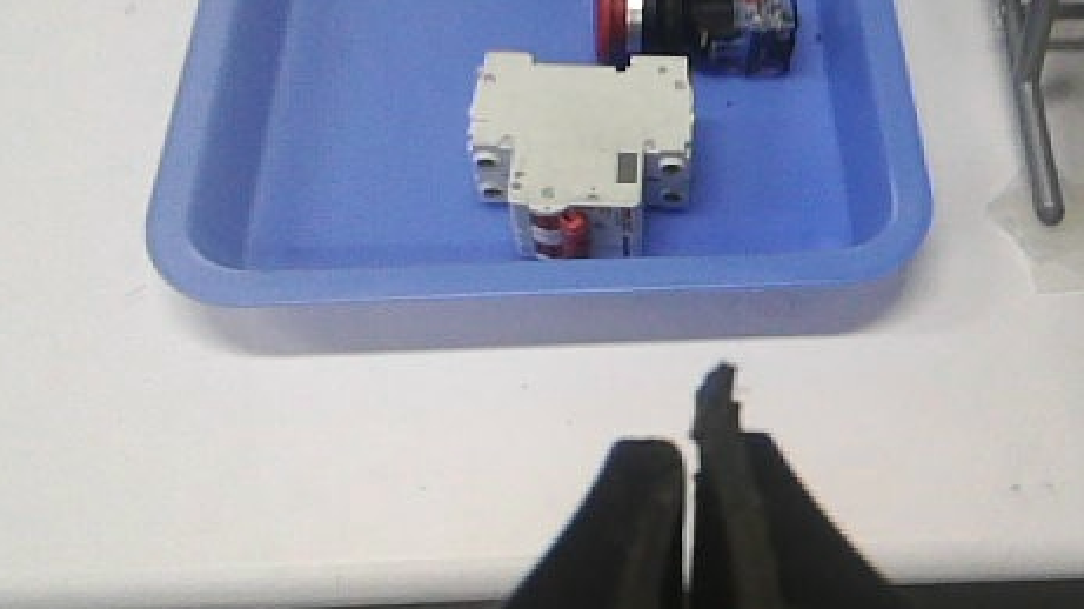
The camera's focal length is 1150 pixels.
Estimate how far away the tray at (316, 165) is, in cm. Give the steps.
Actual span ~ 25.8 cm
Edge pixels: (198, 18), (894, 18)
Span in the image = 894 - 198 = 696 px
Distance = focal length * actual span / span in the image = 1150 * 25.8 / 696 = 42.6 cm
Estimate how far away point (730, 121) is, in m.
0.441
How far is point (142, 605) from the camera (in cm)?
35.1
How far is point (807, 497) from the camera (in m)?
0.101
